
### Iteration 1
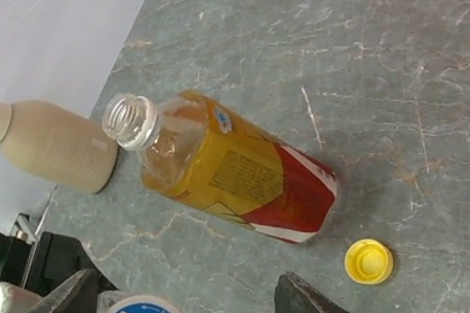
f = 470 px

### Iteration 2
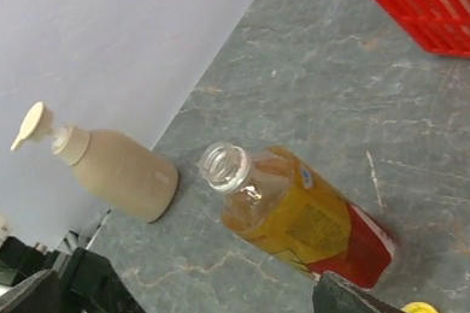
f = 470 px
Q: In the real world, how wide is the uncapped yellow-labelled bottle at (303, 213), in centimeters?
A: It's about 6 centimeters across.
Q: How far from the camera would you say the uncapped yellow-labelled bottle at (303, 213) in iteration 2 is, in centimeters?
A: 31 centimeters from the camera.
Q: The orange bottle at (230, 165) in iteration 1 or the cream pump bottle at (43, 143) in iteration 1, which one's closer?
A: Closer: the orange bottle
